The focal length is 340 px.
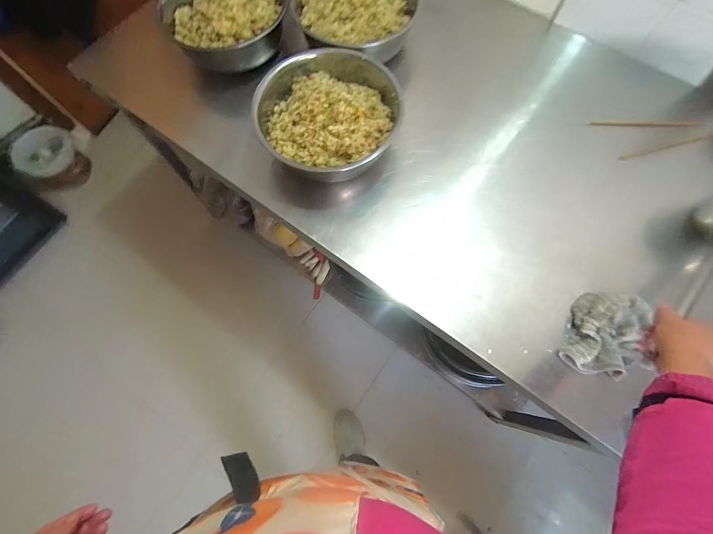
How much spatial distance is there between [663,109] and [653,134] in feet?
0.203

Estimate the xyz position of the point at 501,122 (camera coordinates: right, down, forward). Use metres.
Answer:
(0.424, -0.423, 0.998)

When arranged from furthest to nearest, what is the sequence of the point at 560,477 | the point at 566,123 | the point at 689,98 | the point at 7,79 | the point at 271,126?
the point at 7,79, the point at 560,477, the point at 566,123, the point at 689,98, the point at 271,126

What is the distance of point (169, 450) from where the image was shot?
52.14 inches

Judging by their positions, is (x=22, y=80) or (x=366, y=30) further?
(x=22, y=80)

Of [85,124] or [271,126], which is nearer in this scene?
[271,126]

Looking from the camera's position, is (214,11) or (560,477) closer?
(214,11)

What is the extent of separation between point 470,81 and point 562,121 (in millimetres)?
274

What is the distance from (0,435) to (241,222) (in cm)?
131.9

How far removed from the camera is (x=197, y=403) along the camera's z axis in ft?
4.611

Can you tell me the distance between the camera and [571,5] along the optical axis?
0.773 metres

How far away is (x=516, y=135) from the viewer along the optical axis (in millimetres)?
1001

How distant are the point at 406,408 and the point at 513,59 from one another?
45.92 inches

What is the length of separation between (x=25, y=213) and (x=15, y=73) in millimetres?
590

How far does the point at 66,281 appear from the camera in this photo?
1626 millimetres

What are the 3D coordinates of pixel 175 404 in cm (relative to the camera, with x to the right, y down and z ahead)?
(-75.9, 57.4, 142.5)

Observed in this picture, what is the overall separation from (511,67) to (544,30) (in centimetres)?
10.0

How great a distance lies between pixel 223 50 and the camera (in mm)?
714

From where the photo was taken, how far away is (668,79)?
757 millimetres

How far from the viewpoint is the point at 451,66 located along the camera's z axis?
918 mm

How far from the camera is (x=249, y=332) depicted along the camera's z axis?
146.2 centimetres

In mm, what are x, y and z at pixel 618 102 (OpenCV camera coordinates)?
(646, -405, 843)

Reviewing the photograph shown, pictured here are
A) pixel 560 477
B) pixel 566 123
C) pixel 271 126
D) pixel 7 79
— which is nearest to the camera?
pixel 271 126
